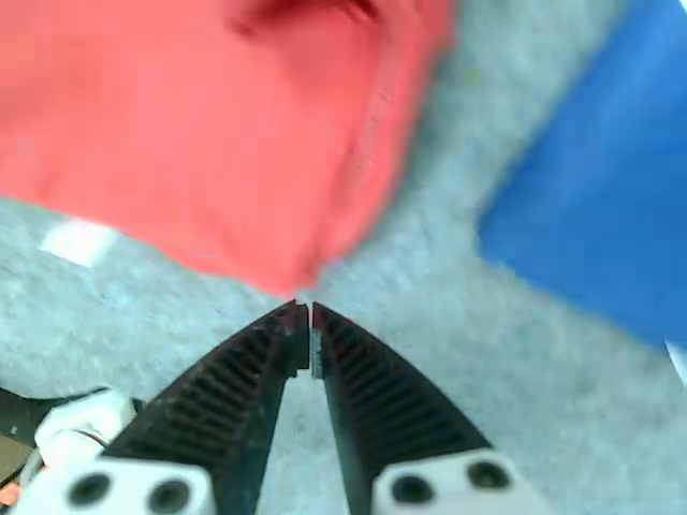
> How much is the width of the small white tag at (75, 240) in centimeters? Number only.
2.5
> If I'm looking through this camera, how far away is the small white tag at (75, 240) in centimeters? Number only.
21.5
